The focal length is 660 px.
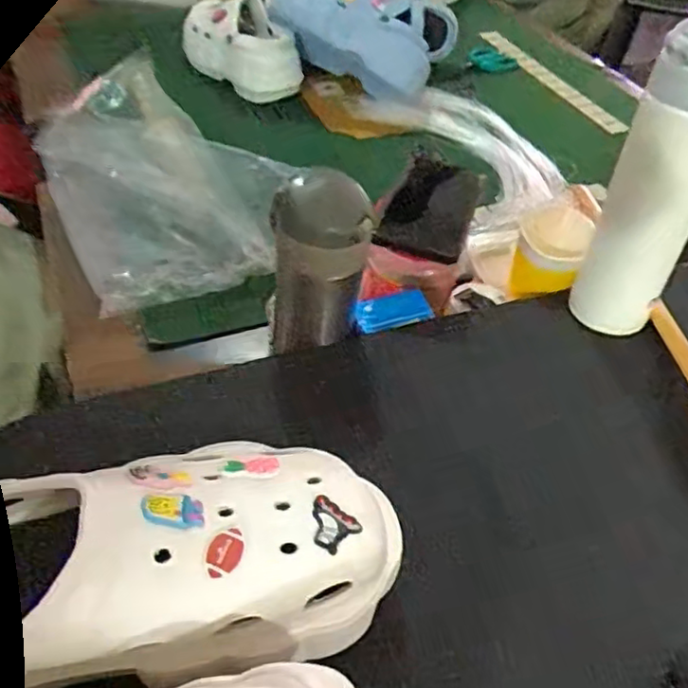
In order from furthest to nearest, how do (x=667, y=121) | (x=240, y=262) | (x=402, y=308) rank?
1. (x=240, y=262)
2. (x=402, y=308)
3. (x=667, y=121)

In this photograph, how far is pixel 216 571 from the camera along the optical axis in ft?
0.93

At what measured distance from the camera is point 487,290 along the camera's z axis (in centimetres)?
59.7

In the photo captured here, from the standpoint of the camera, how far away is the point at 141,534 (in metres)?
0.28

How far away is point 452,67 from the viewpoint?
1067 millimetres

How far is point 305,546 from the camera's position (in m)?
0.30

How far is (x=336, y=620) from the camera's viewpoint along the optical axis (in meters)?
0.31

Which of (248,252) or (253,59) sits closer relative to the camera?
(248,252)

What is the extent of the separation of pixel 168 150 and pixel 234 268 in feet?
0.50

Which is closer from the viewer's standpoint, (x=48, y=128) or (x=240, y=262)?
(x=240, y=262)

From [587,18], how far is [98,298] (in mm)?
1256

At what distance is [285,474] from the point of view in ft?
1.08

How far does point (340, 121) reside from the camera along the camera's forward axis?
936 millimetres

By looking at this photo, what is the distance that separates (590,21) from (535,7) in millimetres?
162

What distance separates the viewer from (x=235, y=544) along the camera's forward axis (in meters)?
0.29

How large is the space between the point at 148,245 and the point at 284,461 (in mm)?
416

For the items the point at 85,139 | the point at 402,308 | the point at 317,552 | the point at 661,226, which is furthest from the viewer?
the point at 85,139

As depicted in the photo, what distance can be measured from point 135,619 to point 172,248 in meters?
0.48

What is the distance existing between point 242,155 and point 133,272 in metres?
0.16

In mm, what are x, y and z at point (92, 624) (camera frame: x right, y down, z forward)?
(-100, 111, 261)

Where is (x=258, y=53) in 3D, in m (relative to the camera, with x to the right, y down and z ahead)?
(-0.115, -0.390, 0.885)

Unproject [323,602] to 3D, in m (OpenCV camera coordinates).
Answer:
(-0.009, 0.119, 0.304)
